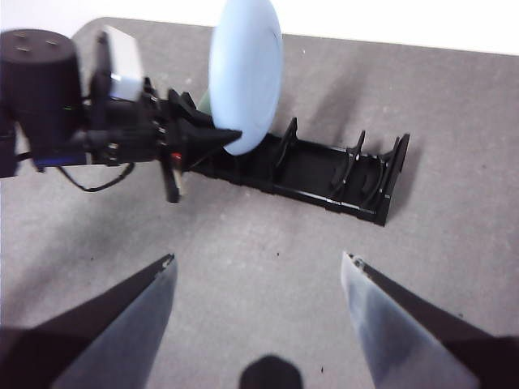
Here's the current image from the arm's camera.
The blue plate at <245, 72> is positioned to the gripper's left.
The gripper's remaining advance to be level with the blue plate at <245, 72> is 0.348 m.
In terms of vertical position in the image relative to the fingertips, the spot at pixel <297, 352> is further down.
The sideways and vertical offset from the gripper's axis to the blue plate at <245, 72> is 0.024 m to the left and 0.049 m up.
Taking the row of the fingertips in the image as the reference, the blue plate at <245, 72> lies above it.
